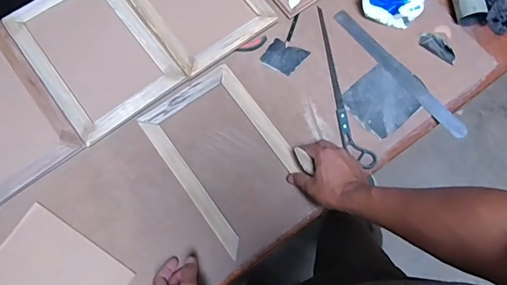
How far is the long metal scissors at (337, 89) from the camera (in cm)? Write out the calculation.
Opposite edges: (317, 6), (375, 164)
Real size across the line of sight ≈ 30.9 cm
Size in the image = √((375 − 317)² + (164 − 6)²) = 168 px
Focal length ≈ 420 px
Depth = focal length × real size ÷ size in the image = 420 × 30.9 ÷ 168 = 77.2 cm
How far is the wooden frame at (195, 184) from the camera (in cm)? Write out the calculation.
Opposite edges: (137, 119), (236, 259)
Real size across the line of sight ≈ 29.7 cm
Size in the image = √((236 − 137)² + (259 − 119)²) = 171 px
Depth = focal length × real size ÷ size in the image = 420 × 29.7 ÷ 171 = 72.9 cm
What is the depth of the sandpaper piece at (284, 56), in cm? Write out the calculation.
Opposite edges: (260, 59), (310, 52)
Real size across the line of sight ≈ 9.4 cm
Size in the image = √((310 − 260)² + (59 − 52)²) = 50 px
Depth = focal length × real size ÷ size in the image = 420 × 9.4 ÷ 50 = 79.0 cm
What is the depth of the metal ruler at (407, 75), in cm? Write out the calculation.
Opposite edges: (339, 12), (464, 136)
Real size across the line of sight ≈ 32.6 cm
Size in the image = √((464 − 339)² + (136 − 12)²) = 176 px
Depth = focal length × real size ÷ size in the image = 420 × 32.6 ÷ 176 = 77.8 cm
